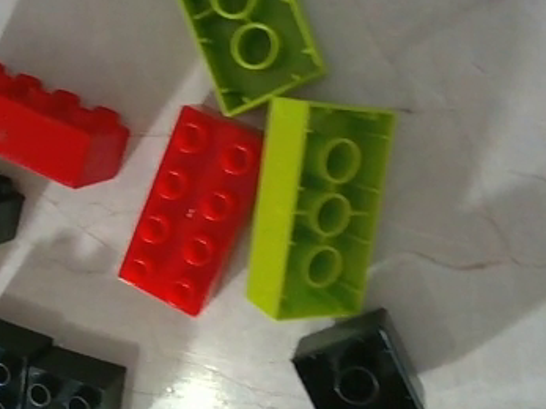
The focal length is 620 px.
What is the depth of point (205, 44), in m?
0.184
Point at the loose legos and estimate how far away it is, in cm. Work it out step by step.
Position in the image: (192, 208)
Opposite edges: (162, 299), (232, 120)
Apparent span = sqrt((232 - 162)^2 + (299 - 120)^2) = 192 px
Real span ≈ 6.3 cm
Depth = focal length * real span / apparent span = 620 * 6.3 / 192 = 20.3 cm
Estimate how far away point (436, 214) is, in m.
0.196
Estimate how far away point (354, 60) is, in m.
0.193
